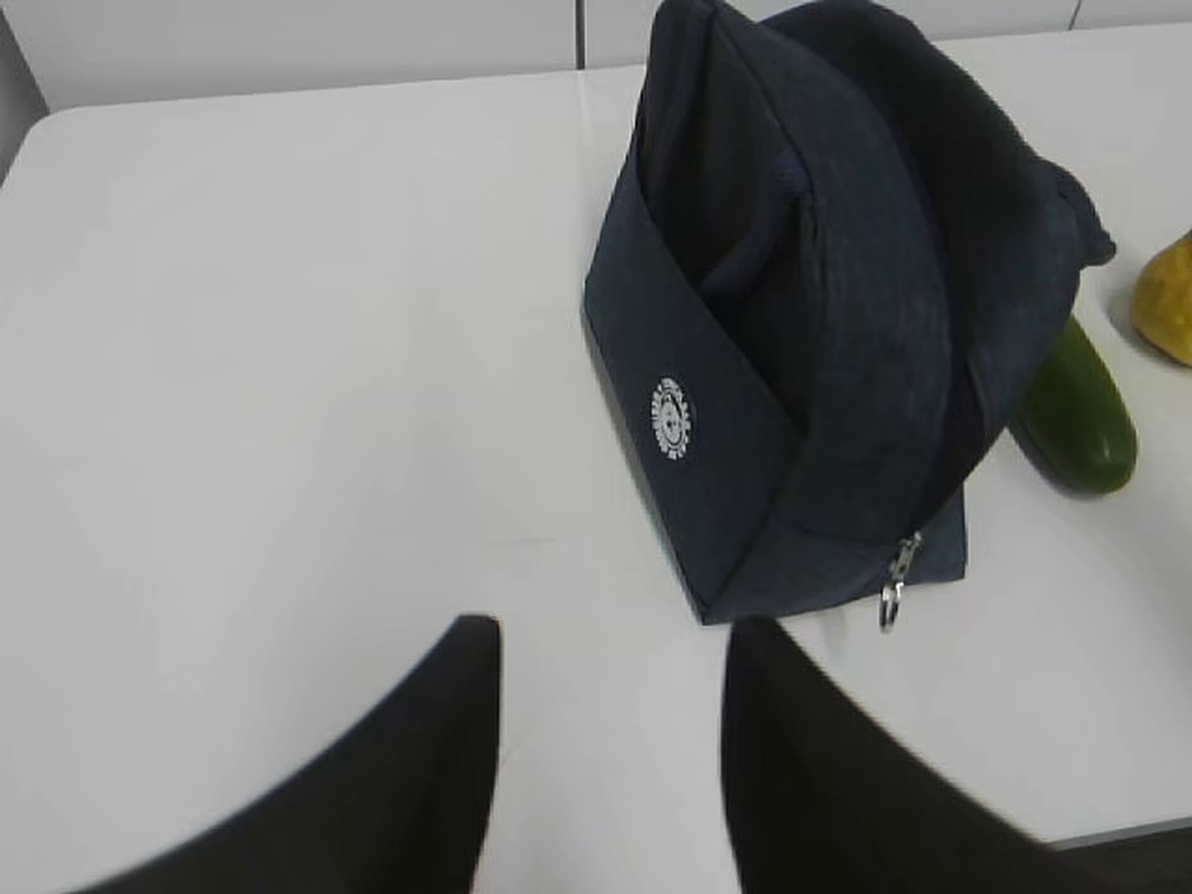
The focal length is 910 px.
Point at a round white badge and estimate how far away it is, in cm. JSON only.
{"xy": [667, 408], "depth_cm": 38.6}
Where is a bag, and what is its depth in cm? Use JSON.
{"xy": [829, 293], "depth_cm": 26.1}
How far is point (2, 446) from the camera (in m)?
0.446
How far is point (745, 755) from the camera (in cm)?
10.5
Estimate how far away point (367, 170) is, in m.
0.600
